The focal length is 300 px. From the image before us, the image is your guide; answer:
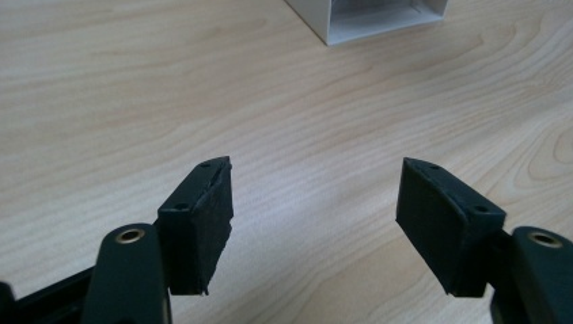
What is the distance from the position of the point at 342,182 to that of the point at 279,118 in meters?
0.060

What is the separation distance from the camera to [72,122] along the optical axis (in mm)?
178

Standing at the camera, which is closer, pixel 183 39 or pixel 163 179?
pixel 163 179

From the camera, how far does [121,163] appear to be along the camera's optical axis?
16.6 centimetres

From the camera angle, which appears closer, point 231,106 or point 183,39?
point 231,106

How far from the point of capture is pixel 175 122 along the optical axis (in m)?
0.186

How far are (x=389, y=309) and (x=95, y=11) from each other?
12.06 inches

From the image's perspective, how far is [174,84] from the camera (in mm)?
205

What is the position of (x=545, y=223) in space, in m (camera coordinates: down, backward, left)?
(0.035, -0.169, -0.149)

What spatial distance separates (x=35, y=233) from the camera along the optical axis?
0.140 m

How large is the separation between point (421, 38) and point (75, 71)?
0.928 feet

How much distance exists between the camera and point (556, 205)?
0.177m

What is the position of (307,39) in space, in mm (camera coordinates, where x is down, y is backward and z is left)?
(-104, -250, -18)

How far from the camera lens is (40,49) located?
213 mm

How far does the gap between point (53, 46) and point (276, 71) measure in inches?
6.52

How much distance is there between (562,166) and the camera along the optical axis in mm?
195

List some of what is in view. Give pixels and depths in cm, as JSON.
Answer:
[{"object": "white box", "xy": [364, 19], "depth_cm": 27.4}]

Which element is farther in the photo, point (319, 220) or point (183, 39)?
point (183, 39)
